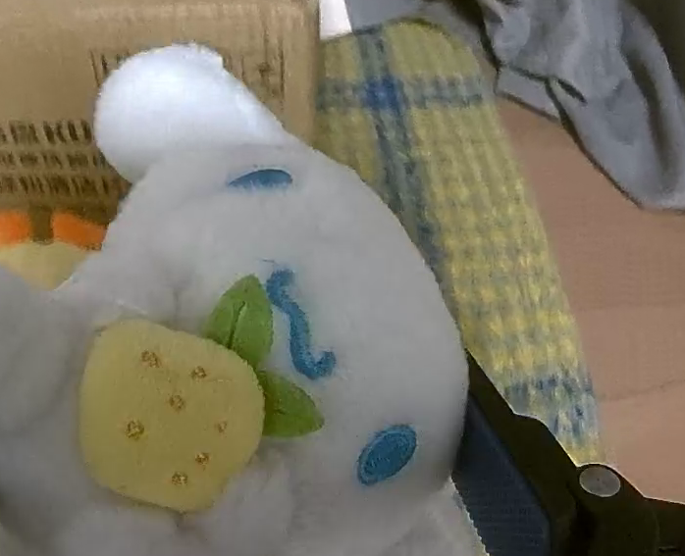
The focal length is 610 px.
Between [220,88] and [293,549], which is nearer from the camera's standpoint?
[293,549]

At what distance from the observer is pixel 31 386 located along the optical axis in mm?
75

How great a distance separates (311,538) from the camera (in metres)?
0.093

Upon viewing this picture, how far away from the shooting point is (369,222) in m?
0.104

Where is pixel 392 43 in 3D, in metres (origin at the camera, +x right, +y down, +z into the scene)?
(0.048, -0.198, 0.495)

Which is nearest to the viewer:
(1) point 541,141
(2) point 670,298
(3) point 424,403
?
(3) point 424,403

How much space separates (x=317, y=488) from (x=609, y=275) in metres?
0.314

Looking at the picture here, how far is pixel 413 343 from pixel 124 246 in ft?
0.168

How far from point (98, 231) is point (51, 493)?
221 mm

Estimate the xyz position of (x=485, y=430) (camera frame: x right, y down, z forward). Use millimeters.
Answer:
(24, 25, 97)

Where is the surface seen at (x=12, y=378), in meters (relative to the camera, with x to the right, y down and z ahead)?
(-0.044, 0.015, 0.074)

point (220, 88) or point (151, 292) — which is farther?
point (220, 88)

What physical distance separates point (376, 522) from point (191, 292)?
4.9 cm

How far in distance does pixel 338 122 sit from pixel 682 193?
0.251 metres

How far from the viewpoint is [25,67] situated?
0.224 metres

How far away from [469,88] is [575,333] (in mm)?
230

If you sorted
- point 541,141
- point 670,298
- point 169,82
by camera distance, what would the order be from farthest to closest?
point 541,141 → point 670,298 → point 169,82

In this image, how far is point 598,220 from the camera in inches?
15.04

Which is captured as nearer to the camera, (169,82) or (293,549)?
(293,549)

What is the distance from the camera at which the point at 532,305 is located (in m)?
0.325

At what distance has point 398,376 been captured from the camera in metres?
0.095

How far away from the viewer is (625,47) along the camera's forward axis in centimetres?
42.9

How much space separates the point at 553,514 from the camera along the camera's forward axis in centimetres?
7.6
